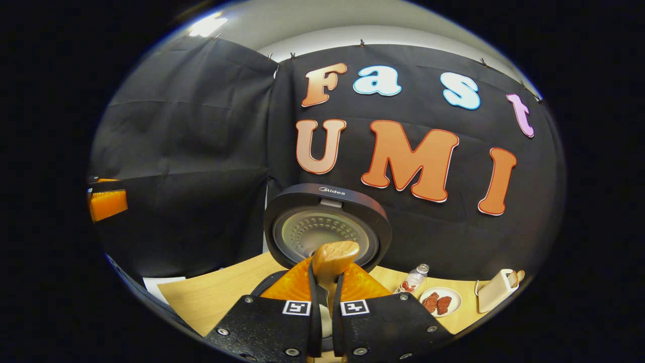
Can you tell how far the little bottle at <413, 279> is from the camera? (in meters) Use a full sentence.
The little bottle at <413, 279> lies at roughly 0.344 metres from the camera.
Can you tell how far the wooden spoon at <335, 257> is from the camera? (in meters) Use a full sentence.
The camera is separated from the wooden spoon at <335, 257> by 0.100 metres.
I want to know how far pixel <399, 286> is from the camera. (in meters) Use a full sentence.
The estimated depth of pixel <399, 286> from the camera is 0.373 metres.
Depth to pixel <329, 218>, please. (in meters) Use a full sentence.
The distance from the camera to pixel <329, 218> is 0.251 metres.
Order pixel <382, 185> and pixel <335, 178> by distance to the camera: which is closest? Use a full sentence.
For pixel <382, 185> versus pixel <335, 178>, closer to the camera is pixel <382, 185>.
